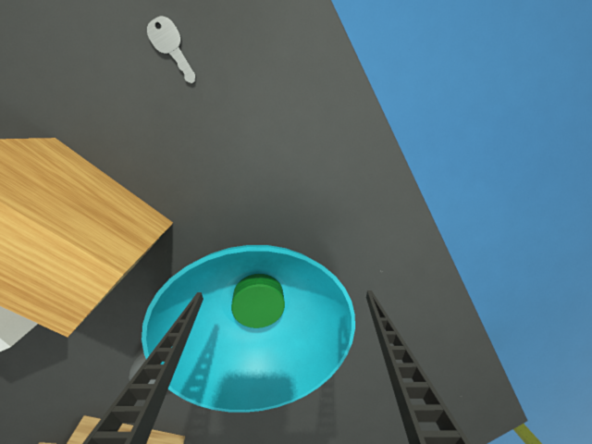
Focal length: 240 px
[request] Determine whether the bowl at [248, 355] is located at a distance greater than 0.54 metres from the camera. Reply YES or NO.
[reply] NO
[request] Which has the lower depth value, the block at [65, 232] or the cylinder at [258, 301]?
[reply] Closer: the block
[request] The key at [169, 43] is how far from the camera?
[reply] I'd say 0.162 metres.
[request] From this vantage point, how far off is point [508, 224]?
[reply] The depth is 1.436 metres.
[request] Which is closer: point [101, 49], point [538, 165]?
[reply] It's point [101, 49].
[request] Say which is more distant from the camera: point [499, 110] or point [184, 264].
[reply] Point [499, 110] is the farther one.
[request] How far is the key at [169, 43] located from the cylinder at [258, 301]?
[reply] Looks like 0.204 metres.
